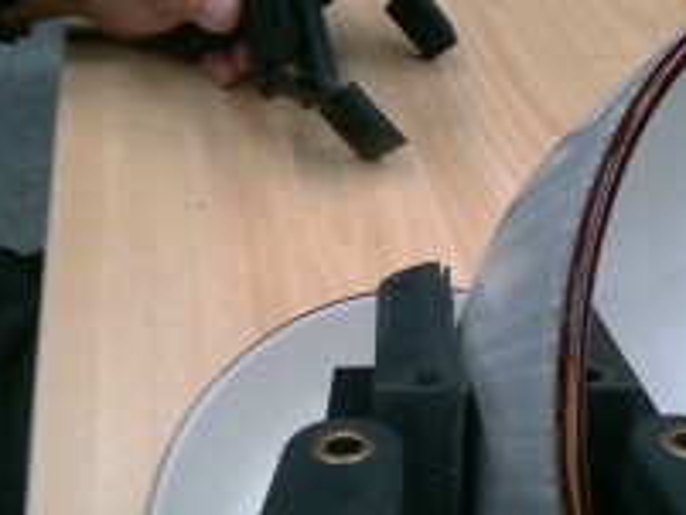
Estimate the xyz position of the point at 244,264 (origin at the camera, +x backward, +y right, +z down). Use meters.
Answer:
(-0.325, -0.042, 0.003)

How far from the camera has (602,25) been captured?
452 millimetres

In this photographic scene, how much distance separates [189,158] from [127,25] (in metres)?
0.08

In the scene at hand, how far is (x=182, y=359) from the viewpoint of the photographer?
0.29 meters

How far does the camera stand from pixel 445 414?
0.254 ft

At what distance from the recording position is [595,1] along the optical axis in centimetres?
47.0

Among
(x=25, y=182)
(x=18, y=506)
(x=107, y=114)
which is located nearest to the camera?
(x=18, y=506)

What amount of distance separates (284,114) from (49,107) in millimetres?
1233

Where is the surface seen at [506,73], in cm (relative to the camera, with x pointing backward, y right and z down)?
(-41.8, 9.4, -10.5)

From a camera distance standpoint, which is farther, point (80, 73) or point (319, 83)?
point (80, 73)

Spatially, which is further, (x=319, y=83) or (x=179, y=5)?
(x=179, y=5)

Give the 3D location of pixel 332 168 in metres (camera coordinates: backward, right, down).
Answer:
(-0.365, -0.004, -0.043)

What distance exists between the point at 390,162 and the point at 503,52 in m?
0.12

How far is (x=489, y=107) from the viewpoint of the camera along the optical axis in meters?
0.40

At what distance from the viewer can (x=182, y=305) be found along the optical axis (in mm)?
312

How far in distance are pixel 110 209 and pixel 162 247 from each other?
3.5 centimetres

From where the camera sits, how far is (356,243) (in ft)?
1.09

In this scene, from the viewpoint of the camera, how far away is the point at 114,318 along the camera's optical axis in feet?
1.01

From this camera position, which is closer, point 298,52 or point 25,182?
point 298,52

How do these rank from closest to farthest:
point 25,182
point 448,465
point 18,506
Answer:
point 448,465 < point 18,506 < point 25,182

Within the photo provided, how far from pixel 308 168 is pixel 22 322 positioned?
5.93 inches

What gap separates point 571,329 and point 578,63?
1.287 ft

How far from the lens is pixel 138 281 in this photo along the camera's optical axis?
1.051ft
